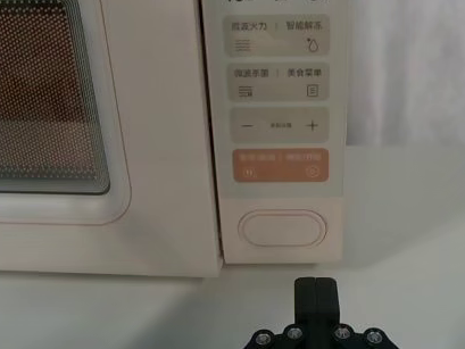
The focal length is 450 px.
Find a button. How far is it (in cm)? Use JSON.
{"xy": [264, 227], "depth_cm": 29.0}
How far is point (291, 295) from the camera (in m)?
0.296
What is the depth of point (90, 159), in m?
0.279
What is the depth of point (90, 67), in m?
0.255
